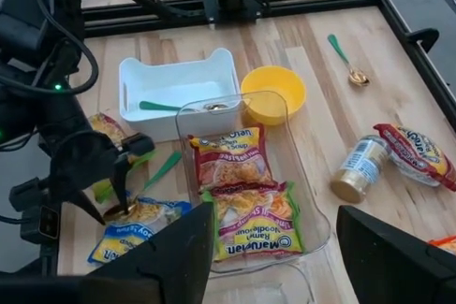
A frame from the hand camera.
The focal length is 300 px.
Q: my fingertips and the green handle seen at (167, 168), less than 20cm apart? Return a boolean.
A: False
